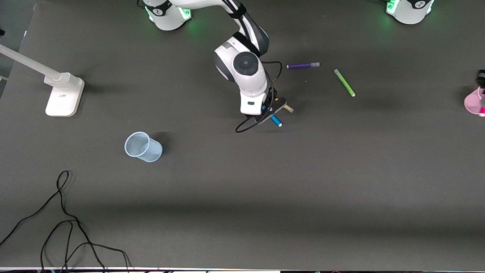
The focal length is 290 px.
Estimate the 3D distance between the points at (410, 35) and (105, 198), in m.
1.327
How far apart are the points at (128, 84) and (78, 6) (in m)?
0.509
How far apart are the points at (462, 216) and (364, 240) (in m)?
0.332
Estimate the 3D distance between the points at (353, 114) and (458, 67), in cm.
46.4
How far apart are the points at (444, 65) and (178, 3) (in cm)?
100.4
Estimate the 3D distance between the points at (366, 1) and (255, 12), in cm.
48.8
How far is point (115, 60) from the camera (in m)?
1.228
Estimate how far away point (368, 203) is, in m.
0.988
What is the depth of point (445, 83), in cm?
112.4
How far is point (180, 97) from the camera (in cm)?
115.2
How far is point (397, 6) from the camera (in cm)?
118.9
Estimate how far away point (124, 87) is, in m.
1.180
